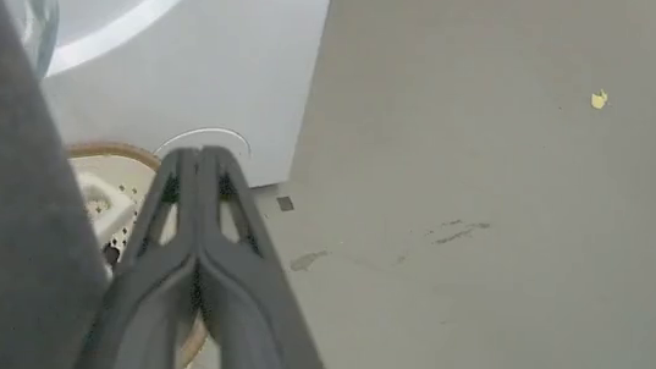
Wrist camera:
The distance from the camera to the spot at (x=292, y=111) is 60.5 centimeters.
The distance from the camera to the spot at (x=343, y=339) is 63.4 centimeters.
The distance from the camera to the spot at (x=347, y=202) is 74.2 centimeters.
The distance from the camera to the spot at (x=92, y=61) is 45.9 centimeters.
